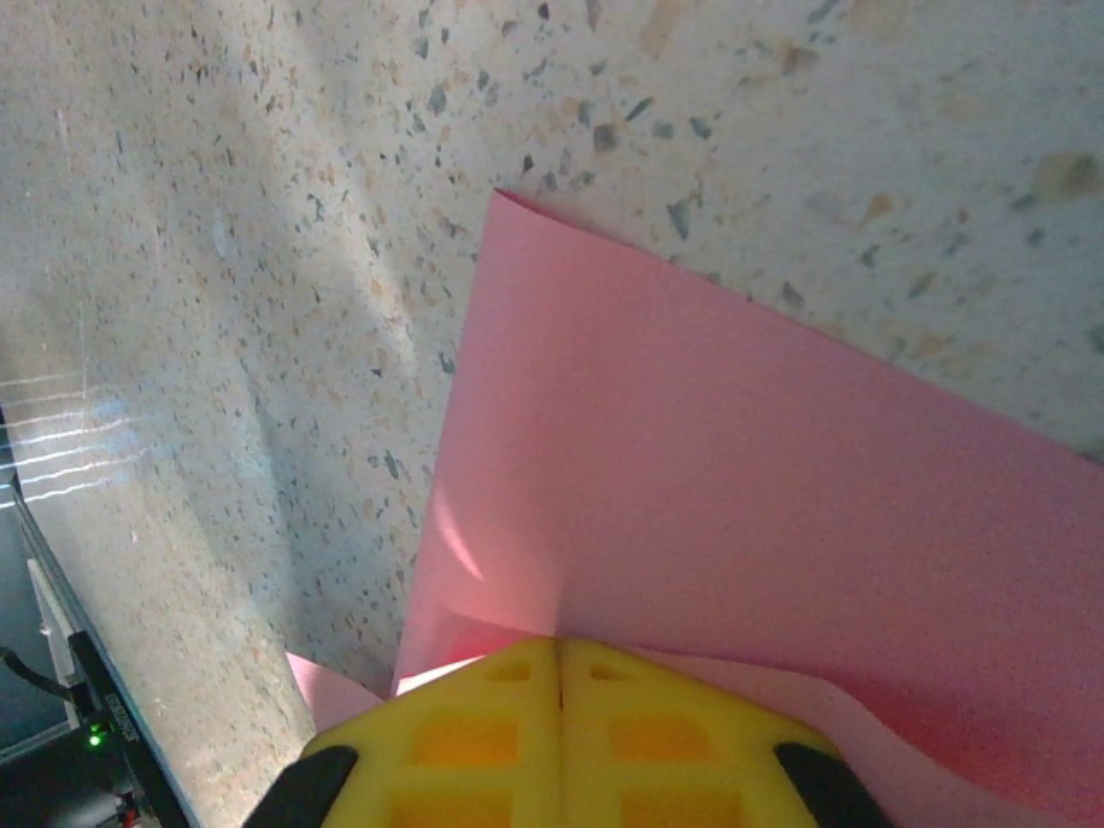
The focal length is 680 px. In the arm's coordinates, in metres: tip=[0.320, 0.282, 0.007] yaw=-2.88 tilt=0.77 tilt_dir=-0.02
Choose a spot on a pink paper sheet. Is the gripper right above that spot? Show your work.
Pink paper sheet: pixel (677, 473)
Spot straight below the gripper: (570, 668)
Error right in the picture ≈ 0.017 m
Error up in the picture ≈ 0.034 m
Picture right, in the arm's axes = (cos(yaw), sin(yaw)) = (cos(-2.88), sin(-2.88)) = (-0.966, -0.259)
Picture up, in the arm's axes = (-sin(yaw), cos(yaw)) = (0.259, -0.966)
Move = error right × picture right + error up × picture up = 0.017 × (-0.966, -0.259) + 0.034 × (0.259, -0.966) = (-0.008, -0.037) m
Goal = tip + move = (0.320, 0.282) + (-0.008, -0.037) = (0.312, 0.245) m
Distance to move = √((-0.008)² + (-0.037)²) = 0.038 m
Lined up (within 0.02 m)? 0.038 ≥ 0.02, so no
